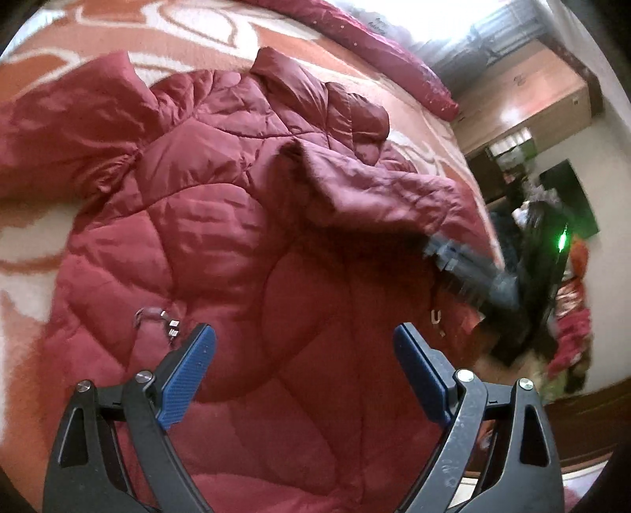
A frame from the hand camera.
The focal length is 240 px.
Point to the dark red quilted puffer jacket. It may not be in the frame, in which case answer "absent". [221, 221]
Point to a lifted sleeve. It may not be in the frame, in which case answer "absent". [379, 190]
What depth would a depth sensor at the camera report for the spot at pixel [241, 261]? No need to be exact. Say it as you would aloud. seven inches
is the spot at pixel [442, 136] behind the spot at pixel [142, 160] depth-wise yes
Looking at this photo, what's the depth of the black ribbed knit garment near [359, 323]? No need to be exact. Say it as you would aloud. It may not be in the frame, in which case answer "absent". absent
